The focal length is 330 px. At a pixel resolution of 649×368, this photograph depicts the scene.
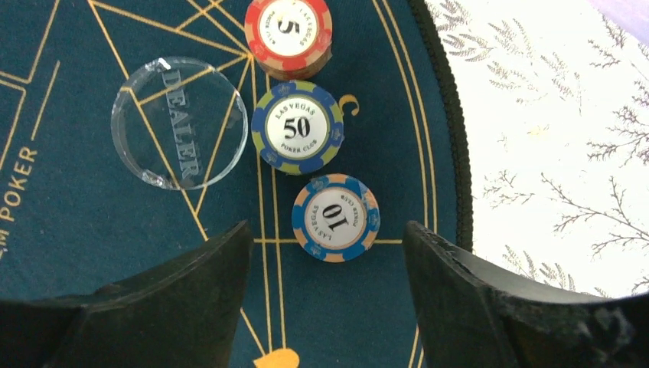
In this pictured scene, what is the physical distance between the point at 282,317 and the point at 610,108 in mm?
206

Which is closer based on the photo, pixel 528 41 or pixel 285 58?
pixel 285 58

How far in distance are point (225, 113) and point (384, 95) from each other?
8.0 centimetres

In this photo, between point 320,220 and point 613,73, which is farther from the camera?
point 613,73

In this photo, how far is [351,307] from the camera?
167 millimetres

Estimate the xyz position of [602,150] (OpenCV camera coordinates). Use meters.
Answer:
(0.148, -0.020, 0.176)

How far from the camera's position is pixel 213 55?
16.5 centimetres

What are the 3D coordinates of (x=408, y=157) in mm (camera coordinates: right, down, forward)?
(41, -15, 168)

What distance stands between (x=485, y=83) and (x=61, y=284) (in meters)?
0.240

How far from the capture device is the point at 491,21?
174 millimetres

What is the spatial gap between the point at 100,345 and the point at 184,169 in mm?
118

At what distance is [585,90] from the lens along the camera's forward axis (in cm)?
17.6

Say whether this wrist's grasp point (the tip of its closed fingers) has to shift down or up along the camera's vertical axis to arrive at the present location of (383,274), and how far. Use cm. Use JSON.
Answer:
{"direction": "down", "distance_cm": 2.5}

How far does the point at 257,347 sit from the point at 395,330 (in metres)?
0.070

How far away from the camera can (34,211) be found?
163 mm

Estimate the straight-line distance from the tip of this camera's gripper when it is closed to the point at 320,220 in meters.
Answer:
0.004

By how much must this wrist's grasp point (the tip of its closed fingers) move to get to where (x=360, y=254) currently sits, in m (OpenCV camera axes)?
(0.016, 0.012, 0.002)

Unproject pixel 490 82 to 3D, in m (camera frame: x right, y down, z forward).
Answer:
(0.086, -0.056, 0.174)

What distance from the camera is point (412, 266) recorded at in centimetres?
13.2

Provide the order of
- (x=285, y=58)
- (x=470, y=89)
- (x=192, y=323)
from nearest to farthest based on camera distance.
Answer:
1. (x=192, y=323)
2. (x=285, y=58)
3. (x=470, y=89)

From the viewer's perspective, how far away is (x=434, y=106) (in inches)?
6.64

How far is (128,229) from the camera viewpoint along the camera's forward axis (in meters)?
0.164

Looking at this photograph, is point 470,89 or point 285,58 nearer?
point 285,58

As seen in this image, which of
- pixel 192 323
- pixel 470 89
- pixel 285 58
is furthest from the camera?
pixel 470 89

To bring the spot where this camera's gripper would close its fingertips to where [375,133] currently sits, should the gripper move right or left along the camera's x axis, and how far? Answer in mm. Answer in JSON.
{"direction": "right", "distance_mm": 25}

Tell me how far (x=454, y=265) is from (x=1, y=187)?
21.0 cm

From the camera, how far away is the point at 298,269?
16.7 centimetres
